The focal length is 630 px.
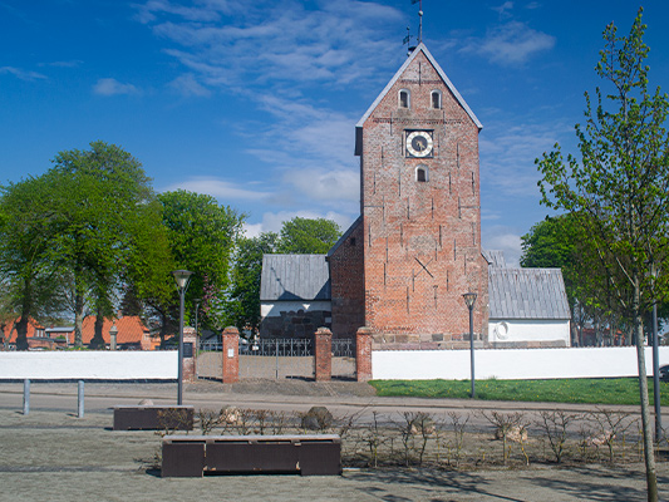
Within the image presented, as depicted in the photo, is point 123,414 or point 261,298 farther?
point 261,298

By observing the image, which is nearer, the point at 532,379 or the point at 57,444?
the point at 57,444

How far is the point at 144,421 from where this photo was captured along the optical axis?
1412 cm

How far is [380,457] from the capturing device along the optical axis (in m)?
11.0

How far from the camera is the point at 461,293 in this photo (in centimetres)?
3178

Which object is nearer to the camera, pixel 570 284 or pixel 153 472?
pixel 153 472

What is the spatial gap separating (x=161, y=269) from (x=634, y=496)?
38.8 meters

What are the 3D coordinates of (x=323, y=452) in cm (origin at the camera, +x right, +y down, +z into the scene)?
(-18, 314, 983)

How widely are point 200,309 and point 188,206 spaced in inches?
335

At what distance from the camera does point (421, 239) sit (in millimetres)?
31871

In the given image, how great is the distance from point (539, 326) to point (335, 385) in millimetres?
17899

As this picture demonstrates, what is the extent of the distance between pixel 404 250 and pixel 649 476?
2456 cm

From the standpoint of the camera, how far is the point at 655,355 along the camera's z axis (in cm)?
1299

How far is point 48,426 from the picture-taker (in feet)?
48.3

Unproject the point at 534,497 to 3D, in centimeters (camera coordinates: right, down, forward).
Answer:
(267, 330, 844)

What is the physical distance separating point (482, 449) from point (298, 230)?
193 feet

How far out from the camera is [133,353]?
83.5 ft

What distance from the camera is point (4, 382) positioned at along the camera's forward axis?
25.4m

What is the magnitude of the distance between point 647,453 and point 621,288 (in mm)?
2147

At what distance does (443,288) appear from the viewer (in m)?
31.7

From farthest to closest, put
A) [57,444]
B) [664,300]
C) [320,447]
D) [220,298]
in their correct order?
[220,298]
[57,444]
[320,447]
[664,300]

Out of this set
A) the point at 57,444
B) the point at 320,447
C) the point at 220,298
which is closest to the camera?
the point at 320,447

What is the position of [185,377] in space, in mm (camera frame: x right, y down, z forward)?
(-5861, 4950, 24740)
